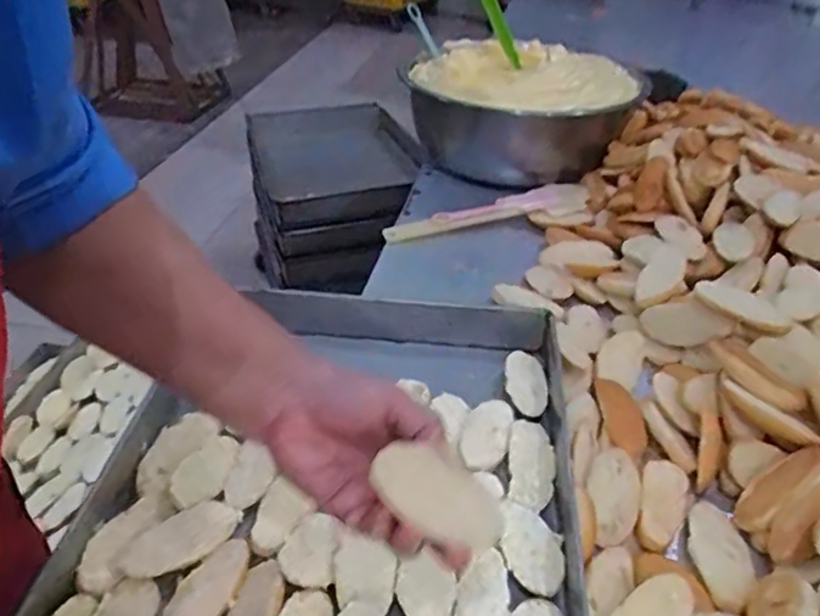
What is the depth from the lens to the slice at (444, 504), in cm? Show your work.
Opposite edges: (386, 445), (485, 550)
Real size across the view: about 8.0 cm
Size in pixels = sqrt((485 - 386)^2 + (550 - 445)^2) = 144 px
Focal length: about 720 px
Depth = focal length * real size / size in pixels = 720 * 8.0 / 144 = 40.0 cm
